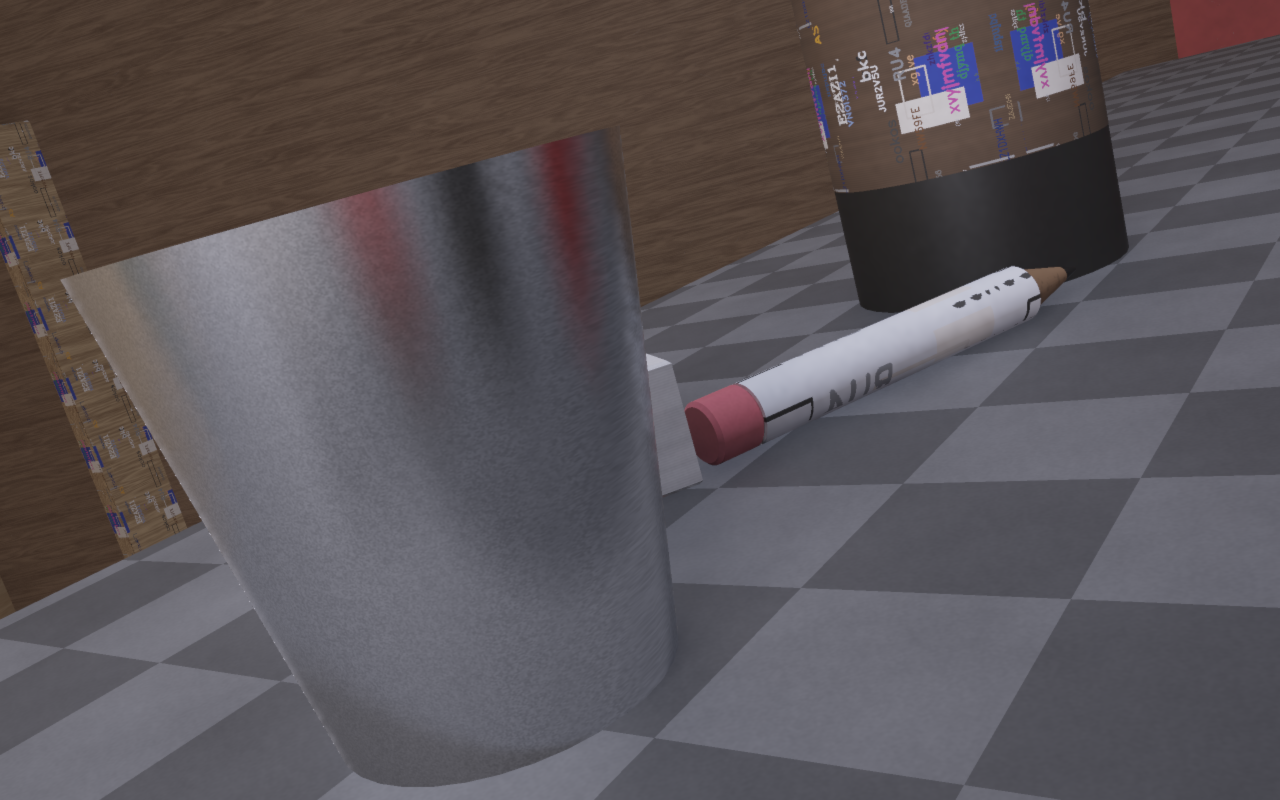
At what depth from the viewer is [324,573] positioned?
13.7 centimetres

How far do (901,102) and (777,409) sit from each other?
126 mm

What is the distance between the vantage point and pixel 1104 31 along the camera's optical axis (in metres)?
2.660

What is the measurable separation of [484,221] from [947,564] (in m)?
0.092

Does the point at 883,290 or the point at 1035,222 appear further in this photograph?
the point at 883,290

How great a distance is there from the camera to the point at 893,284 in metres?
0.351

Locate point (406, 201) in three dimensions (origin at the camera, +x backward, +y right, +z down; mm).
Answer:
(-121, -26, -22)

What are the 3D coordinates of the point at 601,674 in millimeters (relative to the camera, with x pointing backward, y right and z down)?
(-150, -5, 37)

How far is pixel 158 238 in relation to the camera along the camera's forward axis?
299.8 cm

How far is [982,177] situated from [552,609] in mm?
233

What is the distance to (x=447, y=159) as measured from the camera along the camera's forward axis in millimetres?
2876

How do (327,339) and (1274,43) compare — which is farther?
(1274,43)

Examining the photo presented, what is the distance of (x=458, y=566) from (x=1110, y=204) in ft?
0.902

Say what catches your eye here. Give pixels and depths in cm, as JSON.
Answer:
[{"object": "marker", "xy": [865, 361], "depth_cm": 26.4}]

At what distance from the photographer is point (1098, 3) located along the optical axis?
2.645 meters

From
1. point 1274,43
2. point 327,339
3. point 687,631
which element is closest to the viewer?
point 327,339

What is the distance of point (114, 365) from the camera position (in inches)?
5.49

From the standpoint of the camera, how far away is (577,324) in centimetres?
13.8
